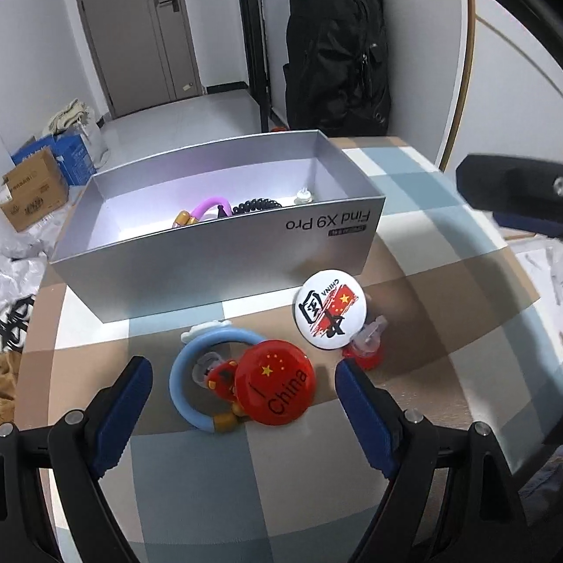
The estimated width of the white badge at pixel [329, 311] is 42 mm.
As the crow flies, the red China badge at pixel [278, 388] to the small red charm at pixel [366, 349] is 49 mm.
In camera coordinates, the white badge at pixel [329, 311] has a depth of 136 mm.
